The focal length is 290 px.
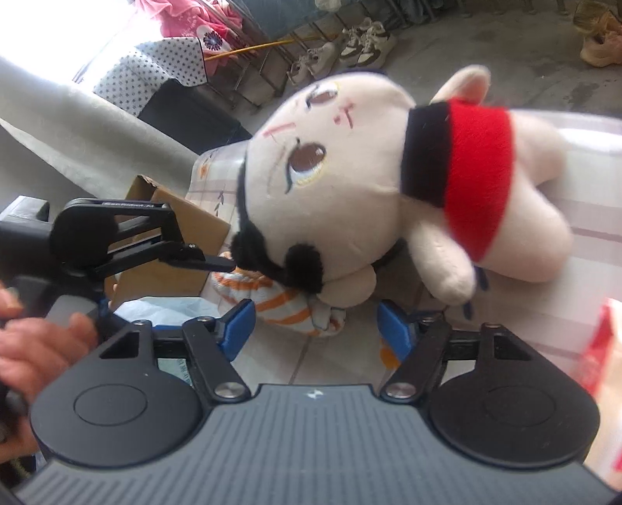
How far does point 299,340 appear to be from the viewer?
24.0cm

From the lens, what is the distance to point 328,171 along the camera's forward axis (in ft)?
0.51

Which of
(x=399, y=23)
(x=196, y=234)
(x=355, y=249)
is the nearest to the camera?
(x=355, y=249)

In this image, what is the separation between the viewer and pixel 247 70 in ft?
5.26

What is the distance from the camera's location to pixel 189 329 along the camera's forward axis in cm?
8.5

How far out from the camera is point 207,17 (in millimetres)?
1351

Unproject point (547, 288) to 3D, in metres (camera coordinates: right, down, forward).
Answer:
(0.145, 0.031, 0.137)

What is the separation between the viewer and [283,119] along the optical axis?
18.3 centimetres

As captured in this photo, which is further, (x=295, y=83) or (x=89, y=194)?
(x=295, y=83)

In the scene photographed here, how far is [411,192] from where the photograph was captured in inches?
5.78

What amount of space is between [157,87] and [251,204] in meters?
1.14

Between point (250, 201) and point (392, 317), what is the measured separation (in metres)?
0.12

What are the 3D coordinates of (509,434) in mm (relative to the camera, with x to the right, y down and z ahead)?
(37, 37, 36)

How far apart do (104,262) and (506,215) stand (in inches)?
10.16

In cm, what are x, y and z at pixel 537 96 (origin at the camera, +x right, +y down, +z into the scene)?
(62.5, -40.2, 56.6)

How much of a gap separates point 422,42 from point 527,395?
126.2cm

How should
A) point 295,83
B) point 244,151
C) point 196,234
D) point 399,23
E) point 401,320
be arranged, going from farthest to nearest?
point 295,83 → point 399,23 → point 244,151 → point 196,234 → point 401,320

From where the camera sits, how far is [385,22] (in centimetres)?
103.5

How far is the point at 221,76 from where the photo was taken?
5.075ft

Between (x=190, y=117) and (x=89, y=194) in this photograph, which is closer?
(x=89, y=194)

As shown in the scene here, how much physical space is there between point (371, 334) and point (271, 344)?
10.2 centimetres

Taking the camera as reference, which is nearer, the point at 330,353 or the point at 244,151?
the point at 330,353

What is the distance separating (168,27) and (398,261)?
6.272 ft
